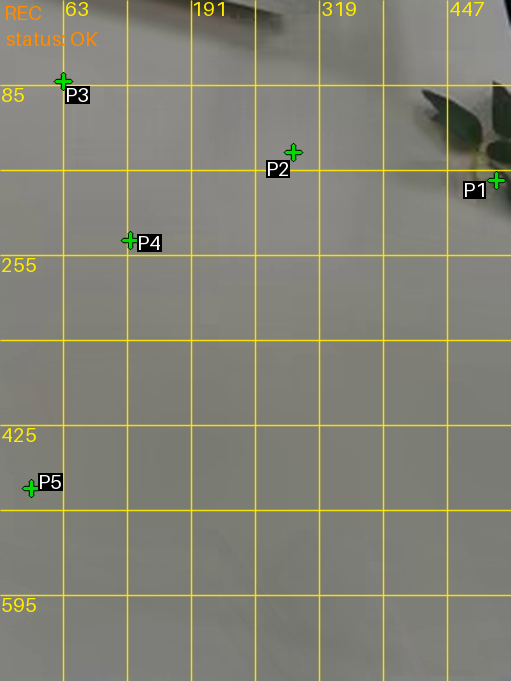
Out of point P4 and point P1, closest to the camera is point P4.
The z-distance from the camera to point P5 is 39.5 cm.
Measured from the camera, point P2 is 59.3 cm away.
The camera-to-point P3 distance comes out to 57.8 cm.
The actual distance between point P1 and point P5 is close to 39.5 cm.
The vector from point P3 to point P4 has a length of 14.8 cm.
